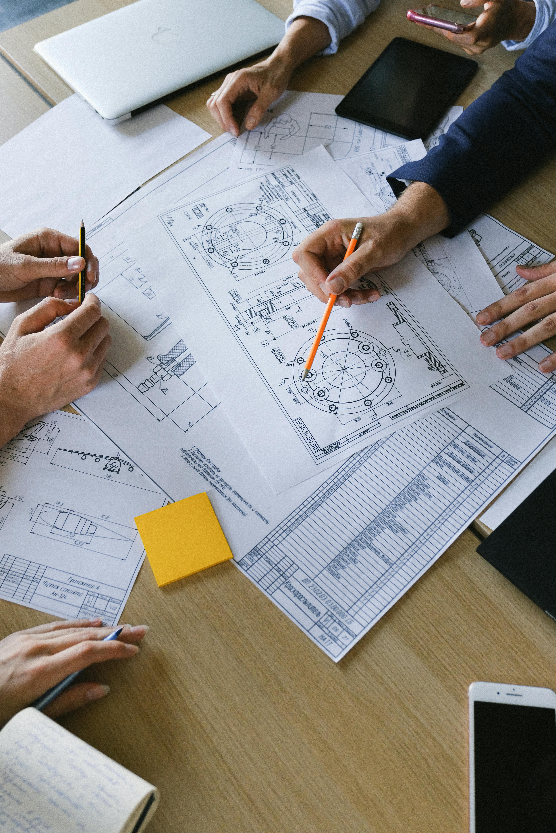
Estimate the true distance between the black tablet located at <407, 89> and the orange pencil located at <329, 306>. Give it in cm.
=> 41 cm
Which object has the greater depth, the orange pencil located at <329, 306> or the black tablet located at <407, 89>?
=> the black tablet
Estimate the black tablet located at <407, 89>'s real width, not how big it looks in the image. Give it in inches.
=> 5 in
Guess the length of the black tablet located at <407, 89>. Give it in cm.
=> 21 cm
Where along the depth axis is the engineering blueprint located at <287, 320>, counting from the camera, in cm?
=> 77 cm
